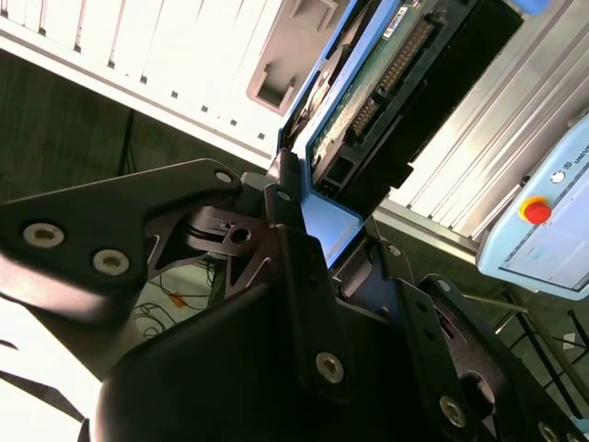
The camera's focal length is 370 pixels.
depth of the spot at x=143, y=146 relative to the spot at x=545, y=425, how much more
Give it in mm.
1276mm farther.
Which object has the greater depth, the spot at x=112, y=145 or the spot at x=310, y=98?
My answer is the spot at x=112, y=145.
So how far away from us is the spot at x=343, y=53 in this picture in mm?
180mm from the camera.
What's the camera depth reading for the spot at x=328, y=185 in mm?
Close to 134mm.
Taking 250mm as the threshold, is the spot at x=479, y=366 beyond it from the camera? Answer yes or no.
No.
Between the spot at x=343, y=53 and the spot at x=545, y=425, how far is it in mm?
About 165mm, straight-line.
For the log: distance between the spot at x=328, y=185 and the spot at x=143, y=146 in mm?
Around 1379mm, point to point.
